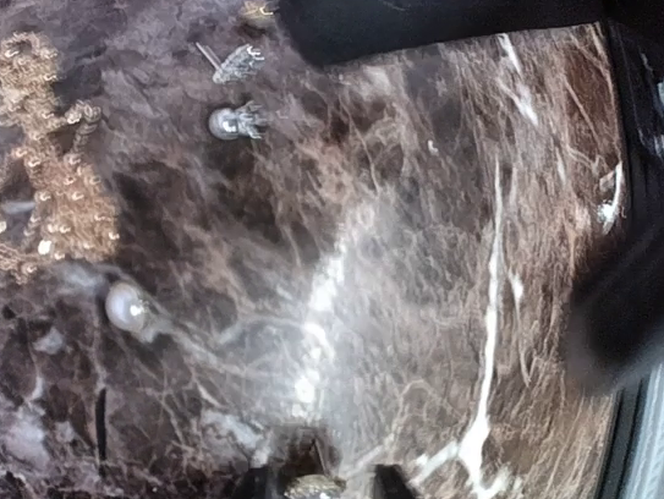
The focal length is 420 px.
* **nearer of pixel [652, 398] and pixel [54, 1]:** pixel [54, 1]
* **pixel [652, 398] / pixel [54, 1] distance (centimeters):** 34.3
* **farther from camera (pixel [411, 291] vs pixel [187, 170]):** pixel [411, 291]
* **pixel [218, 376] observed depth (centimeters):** 9.2
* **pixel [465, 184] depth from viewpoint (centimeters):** 13.5
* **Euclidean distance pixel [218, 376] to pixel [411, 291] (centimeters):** 5.9
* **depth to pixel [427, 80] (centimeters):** 13.3
